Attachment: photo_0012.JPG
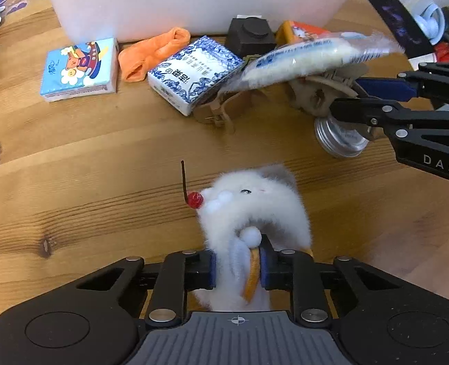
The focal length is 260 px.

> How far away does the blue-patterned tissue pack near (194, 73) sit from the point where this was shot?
0.18 meters from the camera.
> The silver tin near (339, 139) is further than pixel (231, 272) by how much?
That's about 0.08 meters.
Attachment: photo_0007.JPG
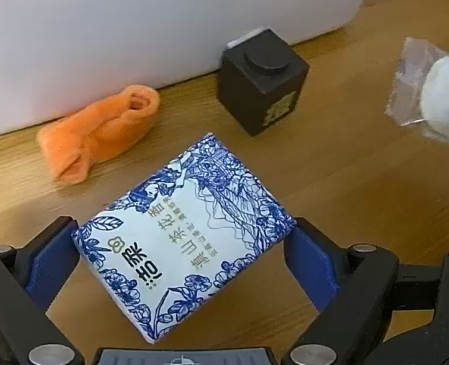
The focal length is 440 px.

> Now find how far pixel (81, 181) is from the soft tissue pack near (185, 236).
Approximately 0.09 meters.
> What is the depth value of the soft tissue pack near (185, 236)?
Around 0.13 meters.
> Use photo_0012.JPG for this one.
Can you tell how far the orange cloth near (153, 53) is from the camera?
It's about 0.18 meters away.
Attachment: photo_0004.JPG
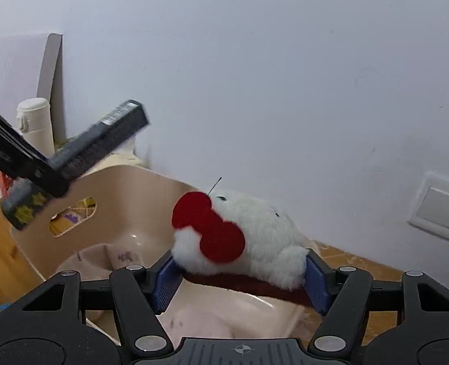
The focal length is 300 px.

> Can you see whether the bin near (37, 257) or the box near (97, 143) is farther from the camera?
Probably the bin.
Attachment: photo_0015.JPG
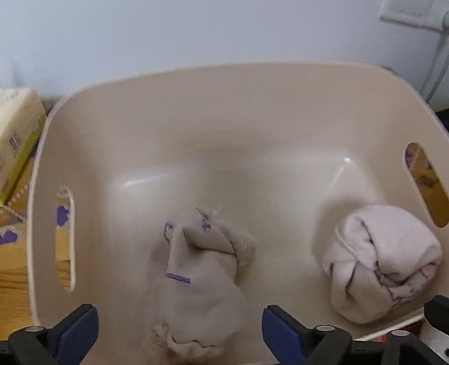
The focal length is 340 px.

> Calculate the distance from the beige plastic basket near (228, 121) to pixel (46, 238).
Just about 0.17 meters.
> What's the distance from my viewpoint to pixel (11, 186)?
Its depth is about 0.30 meters.
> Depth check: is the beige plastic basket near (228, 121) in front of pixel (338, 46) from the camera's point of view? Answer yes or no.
yes
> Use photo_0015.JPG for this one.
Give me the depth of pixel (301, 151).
Maybe 0.33 meters.
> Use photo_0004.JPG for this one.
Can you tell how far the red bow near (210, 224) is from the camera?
About 0.12 meters from the camera.
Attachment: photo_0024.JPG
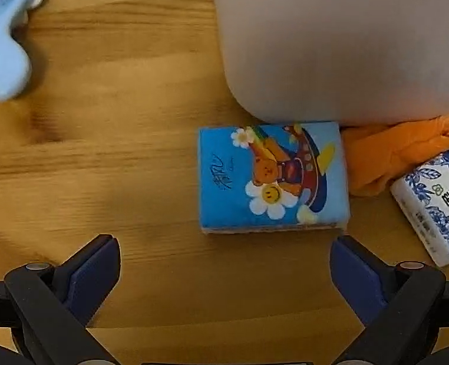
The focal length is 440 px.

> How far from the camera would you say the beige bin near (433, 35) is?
Its depth is about 0.12 meters.
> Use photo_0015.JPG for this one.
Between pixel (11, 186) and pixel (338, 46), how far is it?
That's roughly 0.44 meters.
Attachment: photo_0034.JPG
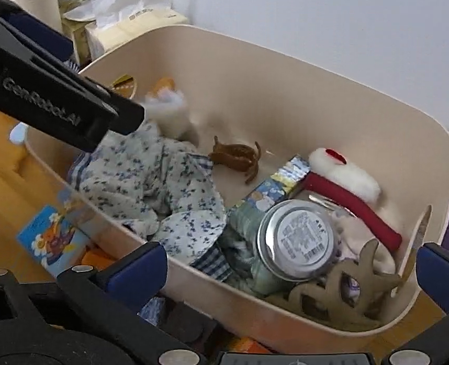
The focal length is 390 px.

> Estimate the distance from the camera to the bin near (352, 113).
Its depth is about 0.31 meters.
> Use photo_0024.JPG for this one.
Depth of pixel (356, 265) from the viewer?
0.12 meters or so.
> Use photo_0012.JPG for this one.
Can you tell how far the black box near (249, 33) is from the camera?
It's 0.18 meters away.
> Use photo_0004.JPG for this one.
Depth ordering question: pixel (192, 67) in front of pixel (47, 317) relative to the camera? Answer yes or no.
no
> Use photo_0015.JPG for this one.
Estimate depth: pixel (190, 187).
Its depth is about 0.31 meters.
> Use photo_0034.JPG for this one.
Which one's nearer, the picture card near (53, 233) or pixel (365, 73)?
The picture card near (53, 233) is the nearer one.
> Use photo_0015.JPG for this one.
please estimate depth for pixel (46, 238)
Depth: 0.17 meters.
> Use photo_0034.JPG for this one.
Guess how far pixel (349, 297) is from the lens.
Roughly 0.23 meters from the viewpoint.
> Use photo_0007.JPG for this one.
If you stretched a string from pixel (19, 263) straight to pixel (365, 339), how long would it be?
Close to 0.08 meters.
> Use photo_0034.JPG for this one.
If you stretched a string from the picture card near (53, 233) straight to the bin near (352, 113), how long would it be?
About 0.28 meters.
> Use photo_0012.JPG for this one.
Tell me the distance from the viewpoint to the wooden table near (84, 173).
Roughly 0.17 meters from the viewpoint.
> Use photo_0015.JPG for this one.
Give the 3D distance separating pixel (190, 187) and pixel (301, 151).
Close to 0.11 meters.
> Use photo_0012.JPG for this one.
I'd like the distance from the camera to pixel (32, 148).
Depth: 0.16 meters.
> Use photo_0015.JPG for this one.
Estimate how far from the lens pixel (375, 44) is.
Its depth is about 0.44 meters.
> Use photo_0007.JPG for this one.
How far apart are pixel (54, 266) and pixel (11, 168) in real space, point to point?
Roughly 0.12 meters in a straight line.
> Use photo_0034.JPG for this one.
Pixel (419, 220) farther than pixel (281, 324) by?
Estimated 0.07 meters.
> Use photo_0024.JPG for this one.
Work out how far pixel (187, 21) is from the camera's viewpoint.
That's 0.24 meters.
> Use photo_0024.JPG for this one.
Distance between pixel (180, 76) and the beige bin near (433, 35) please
I'd say 0.14 meters.
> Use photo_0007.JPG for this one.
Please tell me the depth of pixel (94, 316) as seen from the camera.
Estimated at 0.18 meters.
